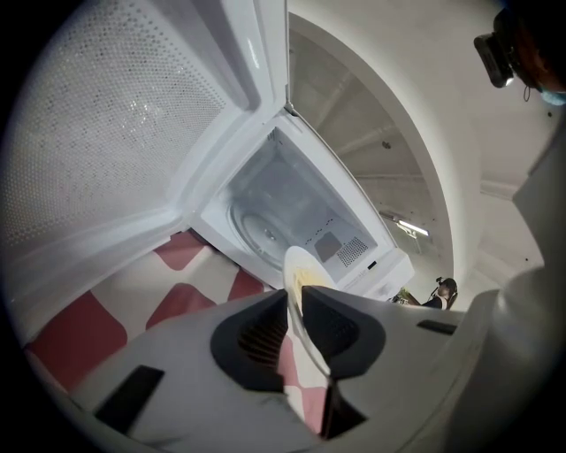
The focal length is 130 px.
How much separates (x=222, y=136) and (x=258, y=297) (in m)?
0.15

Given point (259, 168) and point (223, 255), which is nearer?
point (223, 255)

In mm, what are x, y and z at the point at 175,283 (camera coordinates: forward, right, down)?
(123, -137, 73)

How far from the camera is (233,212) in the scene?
27.1 cm

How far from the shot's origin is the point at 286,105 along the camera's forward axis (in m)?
0.14

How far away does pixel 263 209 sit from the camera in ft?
1.49

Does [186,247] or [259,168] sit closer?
[186,247]

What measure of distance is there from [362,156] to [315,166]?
3810 millimetres

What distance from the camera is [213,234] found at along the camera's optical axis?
196mm

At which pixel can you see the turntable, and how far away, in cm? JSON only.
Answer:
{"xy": [261, 234], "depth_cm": 30.3}

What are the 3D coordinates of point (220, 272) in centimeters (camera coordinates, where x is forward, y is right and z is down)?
(19.0, -11.0, 8.0)

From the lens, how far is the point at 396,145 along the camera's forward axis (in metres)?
1.98

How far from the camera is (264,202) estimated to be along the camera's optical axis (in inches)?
17.63

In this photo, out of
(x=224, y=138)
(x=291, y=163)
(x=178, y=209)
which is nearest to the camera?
(x=224, y=138)

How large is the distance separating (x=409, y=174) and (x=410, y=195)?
65.8cm

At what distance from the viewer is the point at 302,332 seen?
0.311 feet

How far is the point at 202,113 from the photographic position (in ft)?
0.24

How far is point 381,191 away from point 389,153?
4.714 ft
